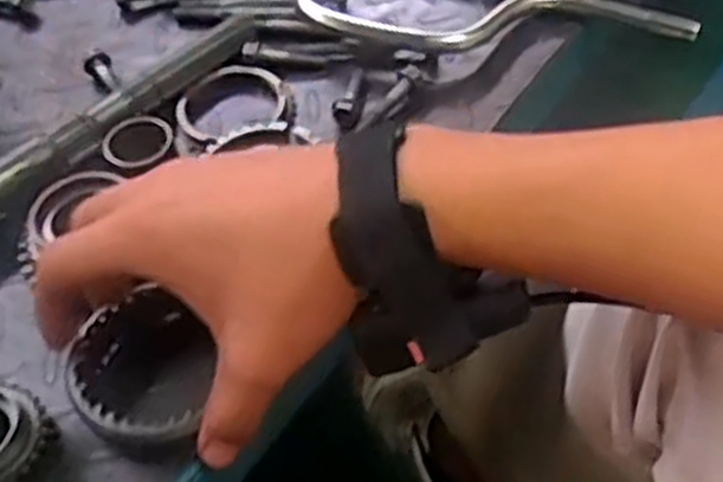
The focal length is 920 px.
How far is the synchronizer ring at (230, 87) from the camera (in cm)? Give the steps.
Edges: (175, 119), (288, 87)
True size ≈ 6.6 cm
Size in pixels = √((288 - 175)² + (119 - 87)²) = 117 px
Depth = focal length · true size / size in pixels = 920 · 6.6 / 117 = 51.9 cm
